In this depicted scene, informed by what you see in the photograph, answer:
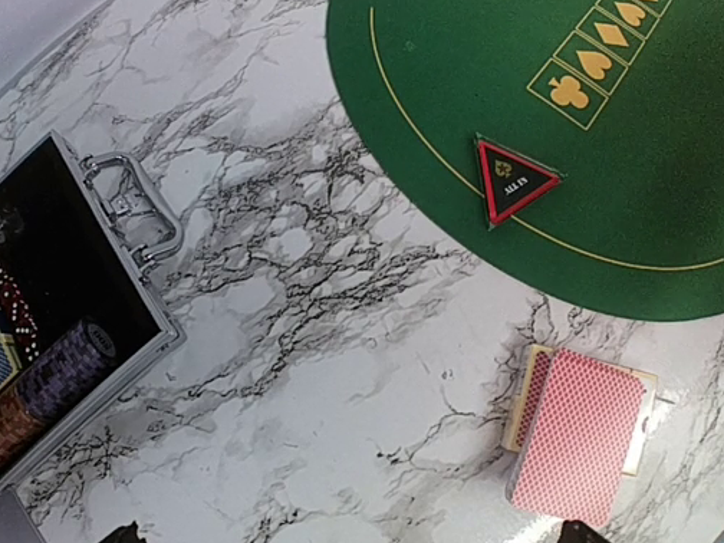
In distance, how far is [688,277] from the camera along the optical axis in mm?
297

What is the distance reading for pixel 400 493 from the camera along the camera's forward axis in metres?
0.274

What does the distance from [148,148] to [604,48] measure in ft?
1.248

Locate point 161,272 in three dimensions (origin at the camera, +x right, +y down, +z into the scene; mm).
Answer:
(-139, -1, 318)

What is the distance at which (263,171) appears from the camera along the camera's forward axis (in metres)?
0.332

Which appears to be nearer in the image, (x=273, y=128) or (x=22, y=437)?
(x=22, y=437)

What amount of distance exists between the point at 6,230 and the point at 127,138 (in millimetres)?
122

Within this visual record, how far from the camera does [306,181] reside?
32.9 centimetres

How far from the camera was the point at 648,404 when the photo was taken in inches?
10.23

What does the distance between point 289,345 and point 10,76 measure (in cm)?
41.0

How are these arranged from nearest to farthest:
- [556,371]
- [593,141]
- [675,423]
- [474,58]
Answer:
1. [556,371]
2. [675,423]
3. [593,141]
4. [474,58]

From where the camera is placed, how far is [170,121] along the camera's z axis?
0.349 meters

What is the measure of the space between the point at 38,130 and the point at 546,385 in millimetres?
452

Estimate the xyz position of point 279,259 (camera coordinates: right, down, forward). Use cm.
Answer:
(-5.4, -0.8, 31.6)

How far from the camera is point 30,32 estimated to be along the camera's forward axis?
1.228 feet

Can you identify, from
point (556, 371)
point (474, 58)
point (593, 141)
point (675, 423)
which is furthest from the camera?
point (474, 58)

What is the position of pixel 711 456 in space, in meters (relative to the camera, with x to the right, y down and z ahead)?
(0.251, 0.125, 0.265)

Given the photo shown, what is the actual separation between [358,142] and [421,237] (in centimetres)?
8.2

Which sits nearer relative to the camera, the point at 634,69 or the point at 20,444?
the point at 20,444

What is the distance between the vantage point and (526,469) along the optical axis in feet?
0.793

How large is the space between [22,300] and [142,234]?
10.9 centimetres

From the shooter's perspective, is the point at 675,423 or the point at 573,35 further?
the point at 573,35

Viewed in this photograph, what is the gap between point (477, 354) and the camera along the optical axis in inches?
11.57
